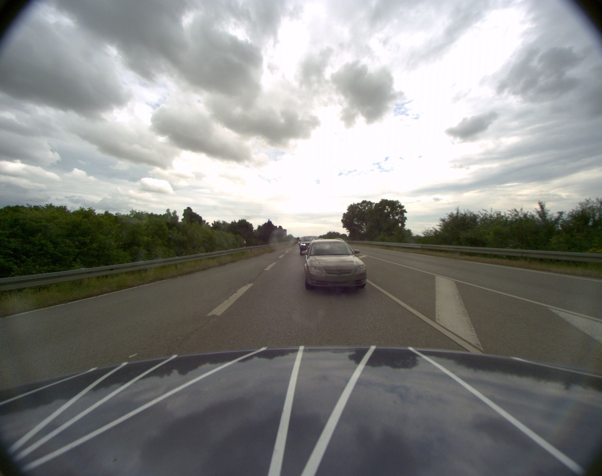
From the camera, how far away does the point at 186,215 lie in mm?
35497

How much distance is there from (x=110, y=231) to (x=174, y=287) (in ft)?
42.2

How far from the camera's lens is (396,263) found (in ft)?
39.6

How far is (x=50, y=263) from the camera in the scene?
37.5 ft

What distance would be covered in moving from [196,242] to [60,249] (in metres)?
13.8

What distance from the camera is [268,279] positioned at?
8.38 meters

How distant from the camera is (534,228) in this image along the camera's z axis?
10.8 m

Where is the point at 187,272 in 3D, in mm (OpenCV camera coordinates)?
(-5543, 1553, 10178)

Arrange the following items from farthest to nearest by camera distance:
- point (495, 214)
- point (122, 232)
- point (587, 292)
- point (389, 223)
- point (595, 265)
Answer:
point (389, 223), point (122, 232), point (495, 214), point (595, 265), point (587, 292)

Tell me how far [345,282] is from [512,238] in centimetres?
1187

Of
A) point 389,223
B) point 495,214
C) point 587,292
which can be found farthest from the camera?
point 389,223

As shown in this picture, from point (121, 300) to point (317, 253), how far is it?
21.8 ft

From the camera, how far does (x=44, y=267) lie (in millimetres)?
11402

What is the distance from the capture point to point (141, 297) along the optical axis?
641 cm

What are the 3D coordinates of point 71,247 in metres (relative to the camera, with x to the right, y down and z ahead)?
(-13.57, 0.44, 12.45)

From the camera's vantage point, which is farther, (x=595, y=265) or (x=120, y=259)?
(x=120, y=259)

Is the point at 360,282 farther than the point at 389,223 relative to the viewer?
No

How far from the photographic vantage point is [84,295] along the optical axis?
20.5 ft

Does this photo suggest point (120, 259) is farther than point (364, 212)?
No

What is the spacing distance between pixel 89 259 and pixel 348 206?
45.1 meters

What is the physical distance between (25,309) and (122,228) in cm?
1441

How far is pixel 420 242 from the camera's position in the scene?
20.3m

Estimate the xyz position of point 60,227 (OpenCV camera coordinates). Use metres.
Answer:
(-14.58, -0.79, 12.74)
